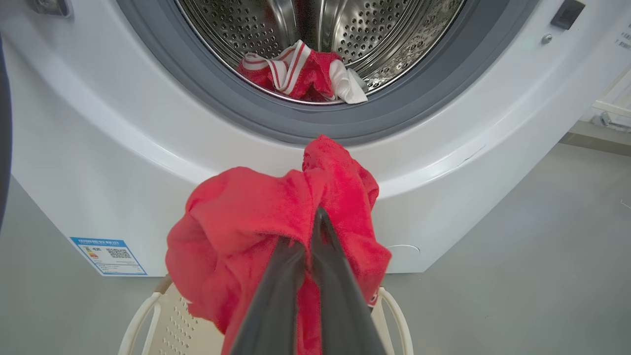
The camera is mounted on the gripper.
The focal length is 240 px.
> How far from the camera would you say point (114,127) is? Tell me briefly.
From the lens, point (114,127) is about 7.9 in away.
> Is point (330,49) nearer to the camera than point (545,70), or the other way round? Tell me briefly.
Between point (330,49) and point (545,70), the nearer to the camera turns out to be point (545,70).
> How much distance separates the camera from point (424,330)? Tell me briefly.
Along the camera's viewing axis, point (424,330) is 15.8 in out.
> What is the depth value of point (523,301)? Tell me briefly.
In camera coordinates, point (523,301) has a depth of 18.8 in.
